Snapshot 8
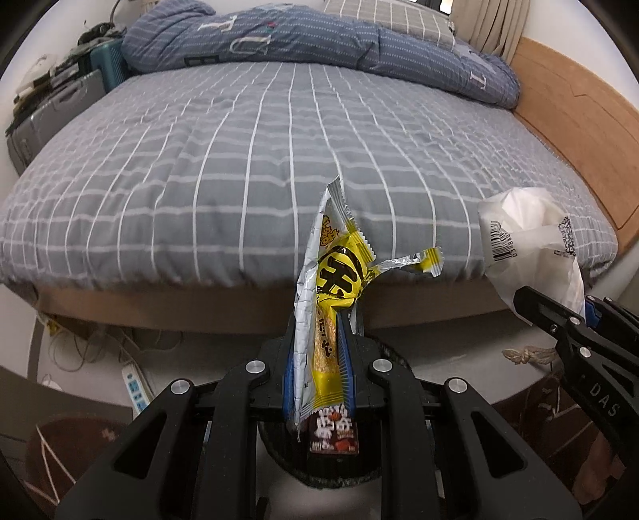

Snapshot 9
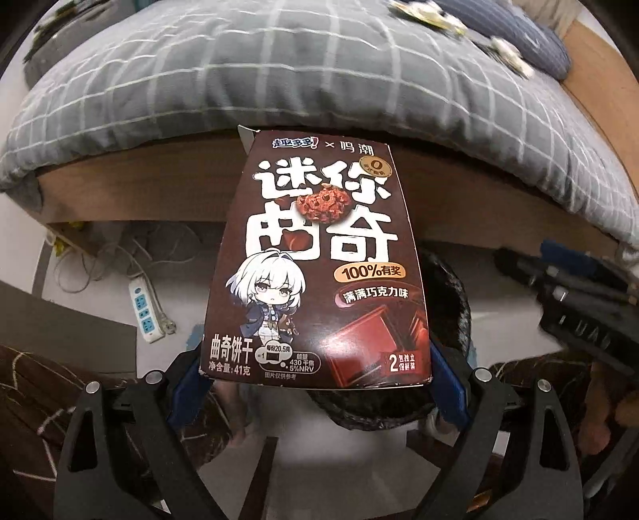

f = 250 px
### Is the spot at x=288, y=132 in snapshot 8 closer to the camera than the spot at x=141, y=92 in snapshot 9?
No.

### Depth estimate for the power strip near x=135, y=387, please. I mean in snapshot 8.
Around 18.9 inches.

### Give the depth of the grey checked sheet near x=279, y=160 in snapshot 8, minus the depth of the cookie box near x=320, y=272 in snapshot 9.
5.8 inches.

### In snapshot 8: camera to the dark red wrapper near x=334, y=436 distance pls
Around 14.8 inches.

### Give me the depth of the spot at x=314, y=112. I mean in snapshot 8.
Around 13.8 inches.

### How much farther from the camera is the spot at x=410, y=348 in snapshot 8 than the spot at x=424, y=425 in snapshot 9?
8.4 inches.

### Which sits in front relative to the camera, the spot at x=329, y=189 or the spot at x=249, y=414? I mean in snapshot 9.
The spot at x=329, y=189.

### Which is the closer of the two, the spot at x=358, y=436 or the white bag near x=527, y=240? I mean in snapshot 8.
The white bag near x=527, y=240.

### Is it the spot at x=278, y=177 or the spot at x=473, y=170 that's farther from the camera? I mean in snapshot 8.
The spot at x=473, y=170.

